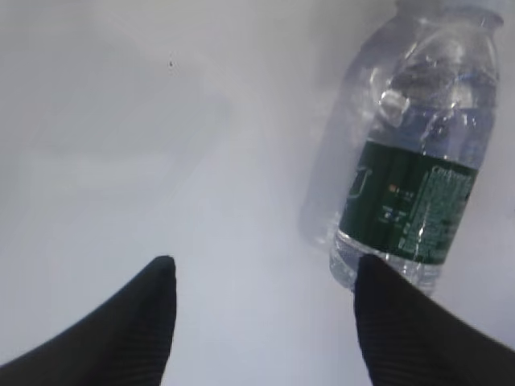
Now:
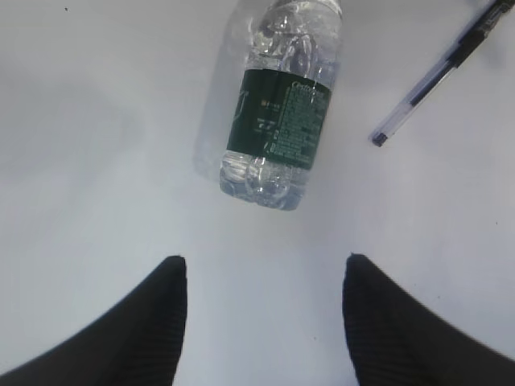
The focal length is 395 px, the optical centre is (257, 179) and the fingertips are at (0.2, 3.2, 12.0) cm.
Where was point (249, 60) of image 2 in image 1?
[372, 129]
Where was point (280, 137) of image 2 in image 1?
[411, 232]
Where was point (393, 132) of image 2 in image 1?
out of view
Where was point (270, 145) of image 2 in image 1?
[399, 239]
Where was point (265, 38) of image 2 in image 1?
[394, 107]
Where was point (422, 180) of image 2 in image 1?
out of view
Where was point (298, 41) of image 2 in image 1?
[440, 116]
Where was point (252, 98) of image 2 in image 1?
[376, 179]
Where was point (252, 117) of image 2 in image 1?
[375, 202]
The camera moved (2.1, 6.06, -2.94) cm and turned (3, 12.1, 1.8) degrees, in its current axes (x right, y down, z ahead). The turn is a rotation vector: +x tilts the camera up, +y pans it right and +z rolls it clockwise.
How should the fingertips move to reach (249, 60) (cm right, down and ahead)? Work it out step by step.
In image 1: (372, 129)
Lens distortion: small
Corrected for the turn = (372, 129) rotated by (-3, -12.1, -1.8) degrees = (284, 149)
Disparity in y = 149 - 60 = 89 px
Pixels from centre = 149 - 179 = -30 px
Depth = (focal length * move down - pixels from centre * move ahead) / disparity = (395 * 6.06 - (-30) * (-2.94)) / 89 = (2393.7 - 88.2) / 89 = 2305.5 / 89 = 25.9 cm
Right of the camera = (x - centre x) * depth / focal length = (249 - 257) * 25.9 / 395 = -0.5 cm
Down from the camera = (y - centre y) * depth / focal length = (60 - 179) * 25.9 / 395 = -7.8 cm
From the fingertips = (right, down, depth) - fingertips = (-0.5, -7.8, 25.9) - (0.2, 3.2, 12.0) = (-0.7, -11.0, 13.9) cm
Would the fingertips close on that exact spot? no
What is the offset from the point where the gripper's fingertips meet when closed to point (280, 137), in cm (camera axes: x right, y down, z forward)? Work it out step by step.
In image 1: (411, 232)
Lens distortion: small
Corrected for the turn = (411, 232) rotated by (-3, -12.1, -1.8) degrees = (324, 246)
Disparity in y = 246 - 137 = 109 px
Pixels from centre = 246 - 179 = 67 px
Depth = (focal length * move down - pixels from centre * move ahead) / disparity = (395 * 6.06 - 67 * (-2.94)) / 109 = (2393.7 - (-196.98)) / 109 = 2590.68 / 109 = 23.8 cm
Right of the camera = (x - centre x) * depth / focal length = (280 - 257) * 23.8 / 395 = 1.4 cm
Down from the camera = (y - centre y) * depth / focal length = (137 - 179) * 23.8 / 395 = -2.5 cm
From the fingertips = (right, down, depth) - fingertips = (1.4, -2.5, 23.8) - (0.2, 3.2, 12.0) = (1.2, -5.7, 11.8) cm
Would the fingertips close on that exact spot? no
